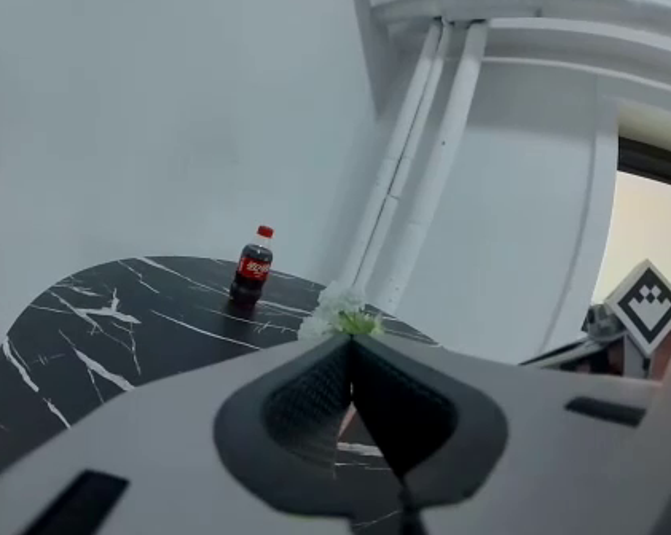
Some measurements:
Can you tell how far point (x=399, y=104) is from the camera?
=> It's about 104.4 centimetres away.
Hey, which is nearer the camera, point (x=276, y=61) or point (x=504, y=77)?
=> That's point (x=276, y=61).
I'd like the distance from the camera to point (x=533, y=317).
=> 71.5 centimetres, roughly.
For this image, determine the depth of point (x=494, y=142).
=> Depth: 78.8 centimetres.
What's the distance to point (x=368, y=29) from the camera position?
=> The depth is 81.3 centimetres.
